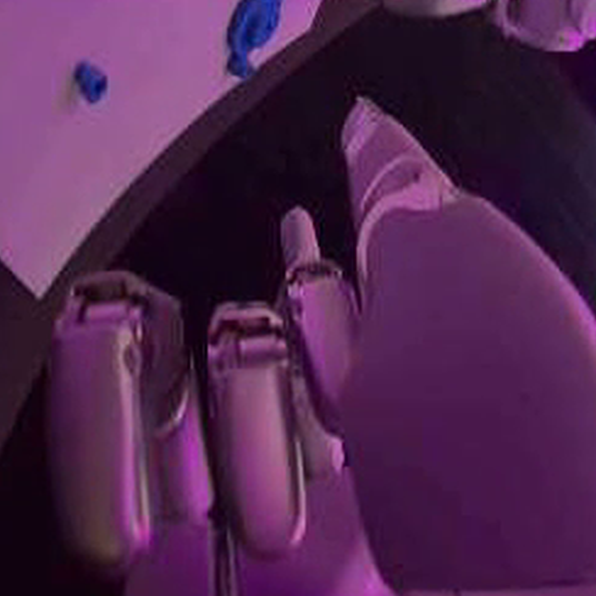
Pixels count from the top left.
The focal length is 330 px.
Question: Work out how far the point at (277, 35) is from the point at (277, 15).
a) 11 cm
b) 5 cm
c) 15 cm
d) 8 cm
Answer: d

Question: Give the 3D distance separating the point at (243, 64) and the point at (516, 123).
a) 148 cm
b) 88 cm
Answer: a

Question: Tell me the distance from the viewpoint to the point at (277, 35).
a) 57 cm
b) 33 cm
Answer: b

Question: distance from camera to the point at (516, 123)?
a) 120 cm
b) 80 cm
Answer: a

